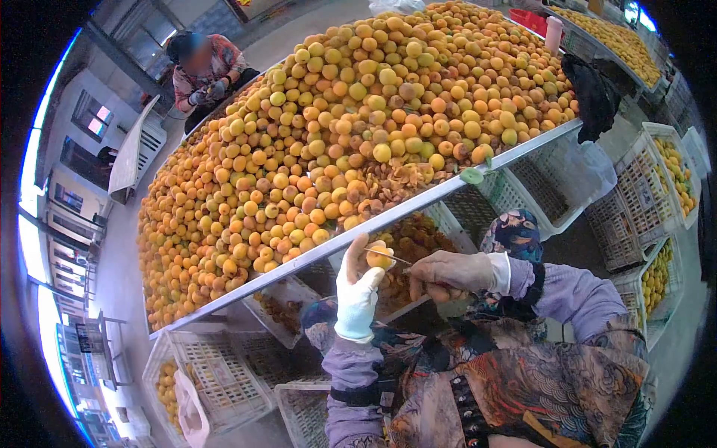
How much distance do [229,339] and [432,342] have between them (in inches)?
28.80

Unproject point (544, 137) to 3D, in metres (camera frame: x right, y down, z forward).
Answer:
(0.435, -0.227, 0.407)

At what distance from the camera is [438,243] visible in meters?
0.724

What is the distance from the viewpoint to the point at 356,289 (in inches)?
13.26

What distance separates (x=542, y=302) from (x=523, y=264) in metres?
0.069

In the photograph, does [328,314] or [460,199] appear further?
[460,199]

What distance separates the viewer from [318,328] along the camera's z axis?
40.4 centimetres

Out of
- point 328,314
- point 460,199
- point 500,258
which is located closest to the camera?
point 500,258

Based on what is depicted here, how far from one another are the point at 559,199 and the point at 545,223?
352mm

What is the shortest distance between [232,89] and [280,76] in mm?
660

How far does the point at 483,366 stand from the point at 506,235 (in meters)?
0.245

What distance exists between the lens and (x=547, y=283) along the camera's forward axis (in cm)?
25.0

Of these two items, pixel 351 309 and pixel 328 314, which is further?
pixel 328 314

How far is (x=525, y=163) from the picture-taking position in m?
0.836

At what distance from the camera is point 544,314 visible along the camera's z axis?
260 mm

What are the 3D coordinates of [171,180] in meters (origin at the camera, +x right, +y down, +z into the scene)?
(-0.736, -0.184, 0.604)

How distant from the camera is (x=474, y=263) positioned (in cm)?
29.4

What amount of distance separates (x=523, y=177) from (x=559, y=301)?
807 mm

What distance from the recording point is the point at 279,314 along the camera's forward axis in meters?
0.919

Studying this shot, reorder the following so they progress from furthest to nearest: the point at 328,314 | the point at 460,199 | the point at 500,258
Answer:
1. the point at 460,199
2. the point at 328,314
3. the point at 500,258

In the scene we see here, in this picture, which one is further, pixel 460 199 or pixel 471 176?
pixel 460 199

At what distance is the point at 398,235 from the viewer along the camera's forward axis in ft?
2.635

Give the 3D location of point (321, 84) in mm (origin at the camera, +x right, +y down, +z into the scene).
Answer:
(-134, -411, 546)
